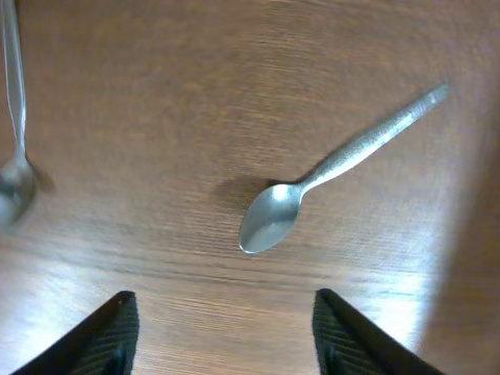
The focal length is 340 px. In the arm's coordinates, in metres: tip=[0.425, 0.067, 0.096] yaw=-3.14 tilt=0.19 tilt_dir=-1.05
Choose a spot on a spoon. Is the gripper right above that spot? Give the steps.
Spoon: pixel (267, 224)
Spot straight below the gripper: (243, 195)
Gap right in the picture: about 0.014 m
Gap up in the picture: about -0.015 m
Picture right, in the arm's axes = (cos(yaw), sin(yaw)) = (cos(-3.14), sin(-3.14)) = (-1.000, -0.002)
Picture up, in the arm's axes = (-sin(yaw), cos(yaw)) = (0.002, -1.000)
Move = gap right * picture right + gap up * picture up = 0.014 * (-1.000, -0.002) + (-0.015) * (0.002, -1.000) = (-0.014, 0.015) m
Target = tip + move = (0.425, 0.067) + (-0.014, 0.015) = (0.411, 0.082) m
Distance to move = sqrt((-0.014)^2 + 0.015^2) = 0.021 m
Lined up (within 0.02 m)? 0.021 >= 0.02, so no
